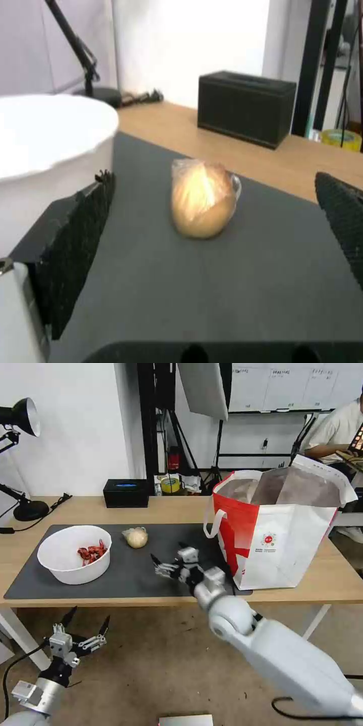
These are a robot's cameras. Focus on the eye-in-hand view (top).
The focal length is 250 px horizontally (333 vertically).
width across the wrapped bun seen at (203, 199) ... 8 centimeters.
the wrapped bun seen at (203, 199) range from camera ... 28 centimeters.
